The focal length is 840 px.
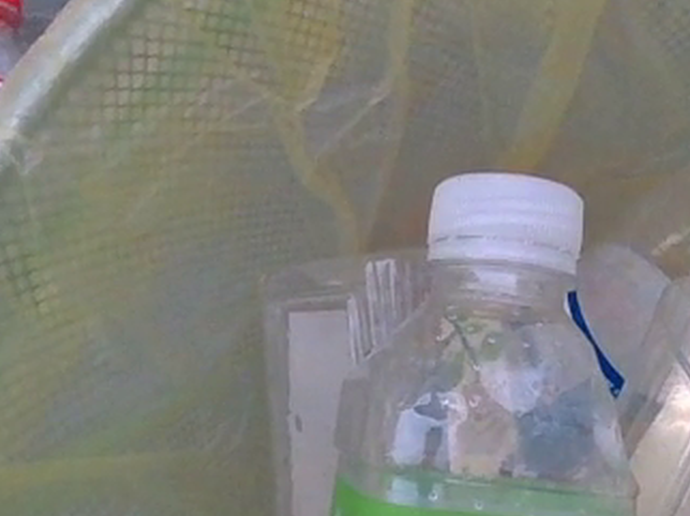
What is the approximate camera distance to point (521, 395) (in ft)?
0.516

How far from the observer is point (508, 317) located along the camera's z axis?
0.166m

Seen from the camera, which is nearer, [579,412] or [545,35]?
[579,412]

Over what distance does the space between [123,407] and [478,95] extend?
116 mm

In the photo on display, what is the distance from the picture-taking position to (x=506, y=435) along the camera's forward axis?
15.2 centimetres

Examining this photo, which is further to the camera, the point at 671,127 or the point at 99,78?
the point at 671,127

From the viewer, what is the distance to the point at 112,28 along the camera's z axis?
0.505 feet

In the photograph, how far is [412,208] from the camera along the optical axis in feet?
0.816

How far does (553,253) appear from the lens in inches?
6.50

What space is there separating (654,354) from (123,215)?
120 millimetres

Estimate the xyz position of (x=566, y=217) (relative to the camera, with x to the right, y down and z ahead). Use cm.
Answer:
(4.4, -0.8, 16.7)

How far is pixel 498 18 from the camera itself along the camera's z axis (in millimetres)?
193

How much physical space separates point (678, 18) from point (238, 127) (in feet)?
0.341

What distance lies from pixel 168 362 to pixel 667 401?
4.49 inches

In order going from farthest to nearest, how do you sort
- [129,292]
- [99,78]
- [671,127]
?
[671,127]
[129,292]
[99,78]

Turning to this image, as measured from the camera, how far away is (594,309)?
20.8 centimetres

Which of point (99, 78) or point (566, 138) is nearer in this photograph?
point (99, 78)

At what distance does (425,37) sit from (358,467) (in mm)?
97

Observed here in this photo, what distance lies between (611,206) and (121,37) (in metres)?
0.138

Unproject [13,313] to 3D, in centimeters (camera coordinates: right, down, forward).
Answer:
(-6.0, 1.0, 15.3)

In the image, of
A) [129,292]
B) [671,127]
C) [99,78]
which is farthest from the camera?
[671,127]

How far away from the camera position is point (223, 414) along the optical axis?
0.229m

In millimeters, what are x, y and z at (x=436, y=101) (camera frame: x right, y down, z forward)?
(23, -39, 213)
